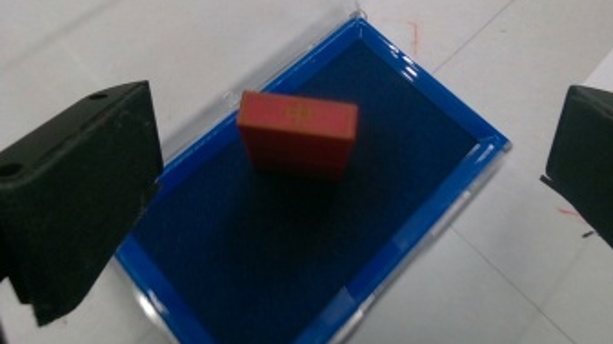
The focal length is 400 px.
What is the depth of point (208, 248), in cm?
13.4
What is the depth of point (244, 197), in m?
0.14
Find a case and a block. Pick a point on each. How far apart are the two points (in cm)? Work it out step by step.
Case: pixel (452, 188), depth ≈ 14.6 cm
Block: pixel (301, 133), depth ≈ 10.9 cm
Gap across the image ≈ 5.7 cm
Depth gap = 14.6 - 10.9 = 3.7 cm
Total distance = √(gap across the image² + depth gap²) = √(5.7² + 3.7²) = 6.8 cm
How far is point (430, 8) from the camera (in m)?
0.20
